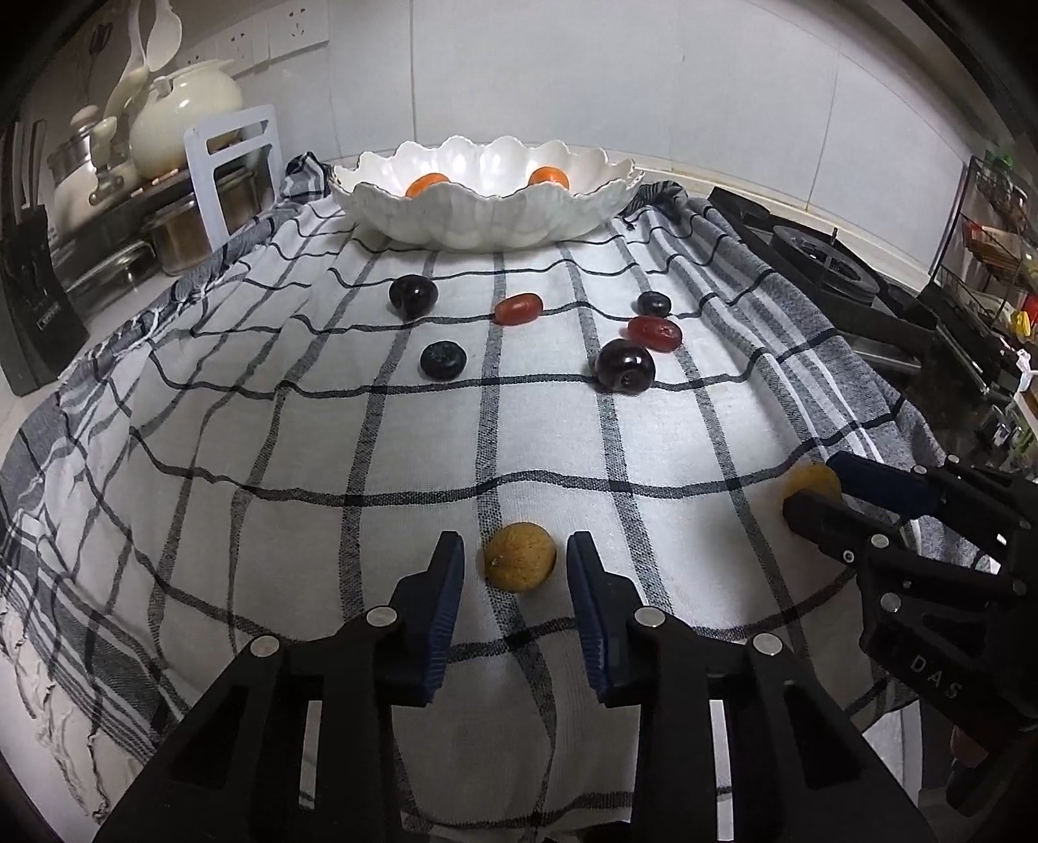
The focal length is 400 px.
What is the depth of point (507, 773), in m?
0.087
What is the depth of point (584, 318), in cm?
22.5
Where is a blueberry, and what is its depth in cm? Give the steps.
Position in the image: (445, 358)
Endpoints: (428, 375), (458, 345)
Span in the image = √((458 − 428)² + (375 − 345)²) = 42 px
Real span ≈ 2.1 cm
Distance from the camera = focal length × real span ÷ span in the image = 400 × 2.1 ÷ 42 = 20.0 cm
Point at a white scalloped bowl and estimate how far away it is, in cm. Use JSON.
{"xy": [488, 209], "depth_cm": 22.5}
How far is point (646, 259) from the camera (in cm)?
30.1
